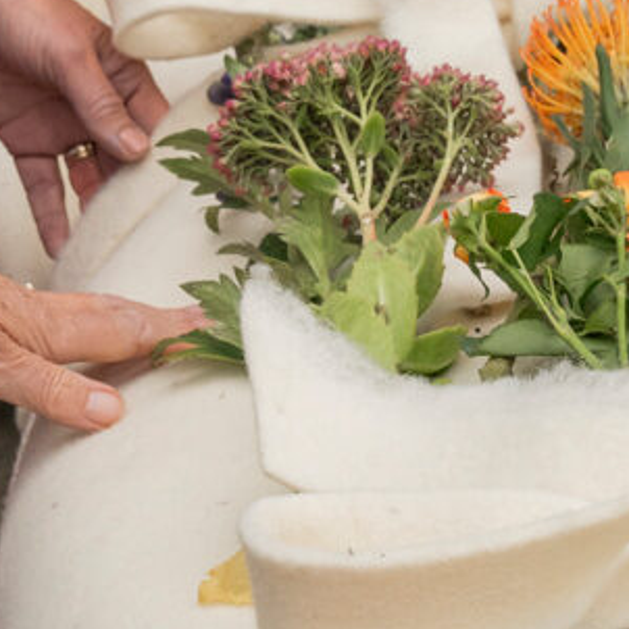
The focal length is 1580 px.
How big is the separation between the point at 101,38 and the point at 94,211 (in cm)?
14

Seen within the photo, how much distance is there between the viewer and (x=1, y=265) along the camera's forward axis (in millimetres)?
1284

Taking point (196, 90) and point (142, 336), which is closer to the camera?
point (142, 336)

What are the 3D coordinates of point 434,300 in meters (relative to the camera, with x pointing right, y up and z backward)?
(0.06, 0.01, -0.75)

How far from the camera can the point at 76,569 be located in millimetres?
708

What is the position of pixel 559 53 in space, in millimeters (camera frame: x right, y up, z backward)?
(124, 132, -809)

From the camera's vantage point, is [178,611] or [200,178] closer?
[178,611]

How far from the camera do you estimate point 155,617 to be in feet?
2.11

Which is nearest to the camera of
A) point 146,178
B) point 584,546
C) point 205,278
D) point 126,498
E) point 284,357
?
point 584,546

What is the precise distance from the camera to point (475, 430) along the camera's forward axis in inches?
23.2

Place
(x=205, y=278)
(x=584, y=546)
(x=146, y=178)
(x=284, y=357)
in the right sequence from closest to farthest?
(x=584, y=546) < (x=284, y=357) < (x=205, y=278) < (x=146, y=178)

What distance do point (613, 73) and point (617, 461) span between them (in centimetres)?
30

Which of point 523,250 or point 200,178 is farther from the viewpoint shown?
point 200,178

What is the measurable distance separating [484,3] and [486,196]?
25cm

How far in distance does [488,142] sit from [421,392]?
0.68ft

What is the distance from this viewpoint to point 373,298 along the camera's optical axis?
2.29 ft

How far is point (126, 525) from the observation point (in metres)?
0.71

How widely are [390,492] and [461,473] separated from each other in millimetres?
40

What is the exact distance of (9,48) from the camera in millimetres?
1134

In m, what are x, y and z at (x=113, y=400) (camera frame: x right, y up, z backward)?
(-0.10, -0.04, -0.81)

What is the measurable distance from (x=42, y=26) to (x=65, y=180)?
0.14 meters

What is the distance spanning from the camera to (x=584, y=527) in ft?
1.61

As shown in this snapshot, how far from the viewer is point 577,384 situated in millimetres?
577
